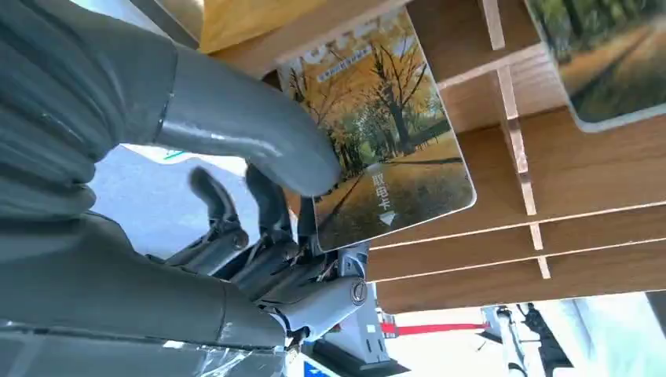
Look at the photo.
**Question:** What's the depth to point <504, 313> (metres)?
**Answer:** About 1.8m.

